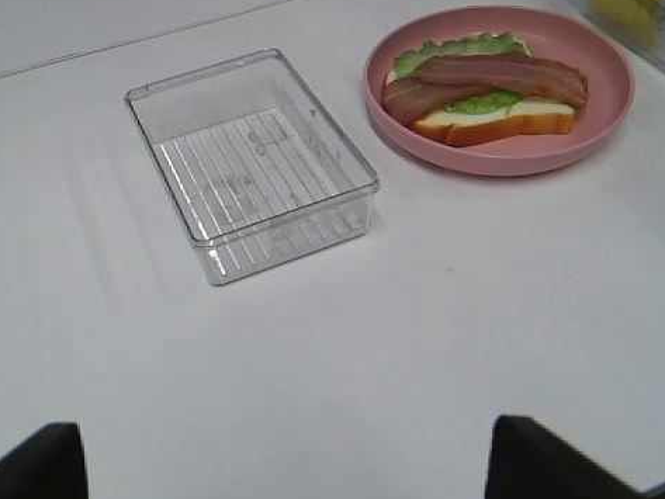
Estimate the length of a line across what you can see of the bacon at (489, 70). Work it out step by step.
Physical size ≈ 12.7 cm
Edges: (427, 61), (587, 85)
Size in pixels = √((587 - 427)² + (85 - 61)²) = 162 px
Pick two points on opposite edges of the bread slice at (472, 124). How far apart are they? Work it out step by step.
Physical size ≈ 12.0 cm
Edges: (416, 132), (573, 112)
Size in pixels = √((573 - 416)² + (132 - 112)²) = 158 px
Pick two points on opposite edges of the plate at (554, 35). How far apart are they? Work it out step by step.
Physical size ≈ 20.3 cm
Edges: (366, 90), (633, 90)
Size in pixels = 633 - 366 = 267 px
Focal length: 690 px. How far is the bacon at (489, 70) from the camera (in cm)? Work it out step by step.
Depth = focal length × physical size / size in pixels = 690 × 12.7 / 162 = 54.1 cm
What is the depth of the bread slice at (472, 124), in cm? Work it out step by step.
Depth = focal length × physical size / size in pixels = 690 × 12.0 / 158 = 52.4 cm
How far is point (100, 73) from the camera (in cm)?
65.7
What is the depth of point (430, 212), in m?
0.51
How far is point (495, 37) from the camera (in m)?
0.59
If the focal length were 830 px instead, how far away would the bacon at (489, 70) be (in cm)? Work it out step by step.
Depth = focal length × physical size / size in pixels = 830 × 12.7 / 162 = 65.1 cm
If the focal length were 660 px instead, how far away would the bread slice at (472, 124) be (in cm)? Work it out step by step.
Depth = focal length × physical size / size in pixels = 660 × 12.0 / 158 = 50.1 cm
